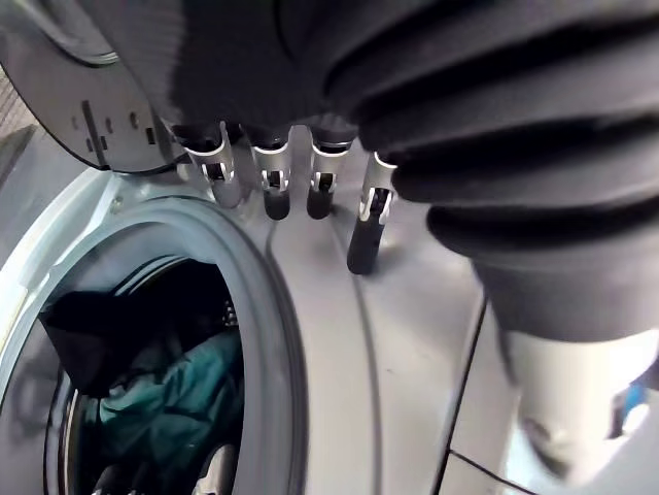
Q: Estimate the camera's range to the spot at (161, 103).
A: Around 3.7 inches.
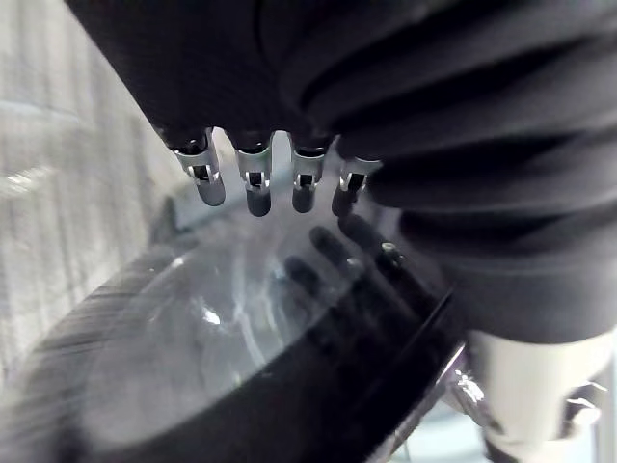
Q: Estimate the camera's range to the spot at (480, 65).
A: Around 2.0 inches.
